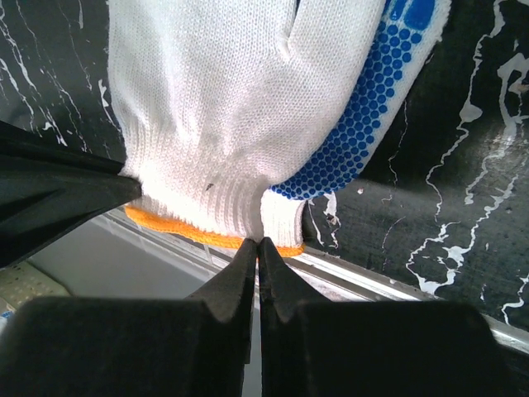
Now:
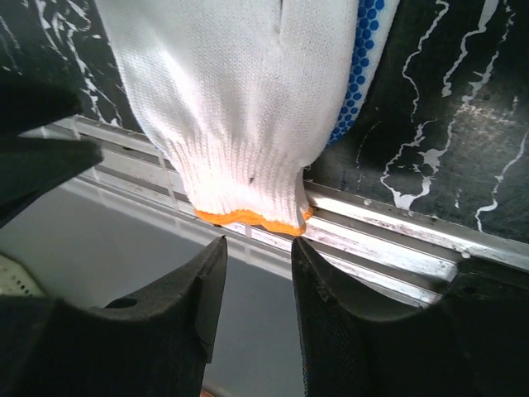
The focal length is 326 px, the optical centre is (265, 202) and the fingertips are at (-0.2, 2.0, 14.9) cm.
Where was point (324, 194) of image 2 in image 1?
[350, 269]
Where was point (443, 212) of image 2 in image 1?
[468, 302]
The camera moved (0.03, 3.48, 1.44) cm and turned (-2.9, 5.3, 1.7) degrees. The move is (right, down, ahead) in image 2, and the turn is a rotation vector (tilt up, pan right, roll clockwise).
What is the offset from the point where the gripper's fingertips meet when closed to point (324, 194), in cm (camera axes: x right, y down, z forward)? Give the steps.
Same point in image 1: (350, 269)
Lens distortion: small
Without the rotation = (350, 269) rotated by (2.9, -5.3, -1.7) degrees = (320, 249)
Disparity in y = 249 - 194 = 55 px
Pixels from centre = 249 - 202 = 47 px
Depth = (focal length · move down - pixels from centre · move ahead) / disparity = (326 · 3.48 - 47 · 1.44) / 55 = (1134.48 - 67.68) / 55 = 1066.8 / 55 = 19.4 cm
Right of the camera = (x - centre x) · depth / focal length = (324 - 265) · 19.4 / 326 = 3.5 cm
Down from the camera = (y - centre y) · depth / focal length = (194 - 202) · 19.4 / 326 = -0.5 cm
From the fingertips = (right, down, depth) - fingertips = (3.5, -0.5, 19.4) - (-0.2, 2.0, 14.9) = (3.7, -2.5, 4.5) cm
Between the fingers? no
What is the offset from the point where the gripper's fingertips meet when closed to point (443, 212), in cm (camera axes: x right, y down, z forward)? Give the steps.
Same point in image 1: (468, 302)
Lens distortion: small
Without the rotation = (468, 302) rotated by (2.9, -5.3, -1.7) degrees = (428, 274)
Disparity in y = 274 - 212 = 62 px
Pixels from centre = 274 - 202 = 72 px
Depth = (focal length · move down - pixels from centre · move ahead) / disparity = (326 · 3.48 - 72 · 1.44) / 62 = (1134.48 - 103.68) / 62 = 1030.8 / 62 = 16.6 cm
Right of the camera ≈ 9.2 cm
Down from the camera ≈ 0.6 cm
From the fingertips = (right, down, depth) - fingertips = (9.2, 0.6, 16.6) - (-0.2, 2.0, 14.9) = (9.4, -1.4, 1.7) cm
Between the fingers? no
